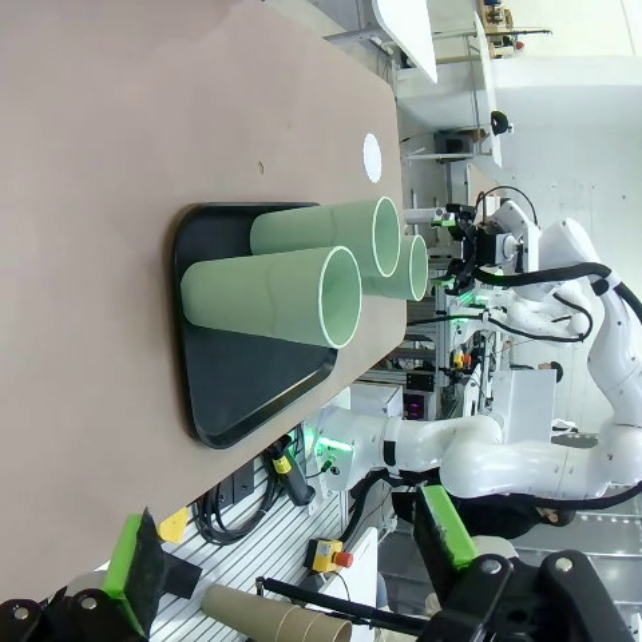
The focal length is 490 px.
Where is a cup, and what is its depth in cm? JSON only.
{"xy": [367, 226], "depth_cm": 47.0}
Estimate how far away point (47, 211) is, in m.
0.325
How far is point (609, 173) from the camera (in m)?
4.075
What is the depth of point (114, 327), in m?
0.393
